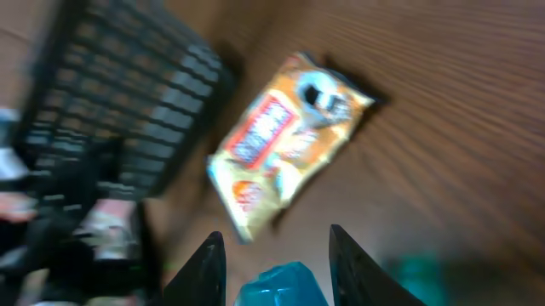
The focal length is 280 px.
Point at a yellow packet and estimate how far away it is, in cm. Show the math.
Location: (290, 133)
Endpoints: (228, 211), (337, 74)
Size in pixels = √((337 − 228)² + (211 − 74)²) = 175 px
Real size ≈ 19.4 cm
Depth = focal length × real size / size in pixels = 280 × 19.4 / 175 = 31.0 cm
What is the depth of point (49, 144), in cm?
40.7
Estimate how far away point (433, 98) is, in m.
0.24
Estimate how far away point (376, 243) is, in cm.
23.9
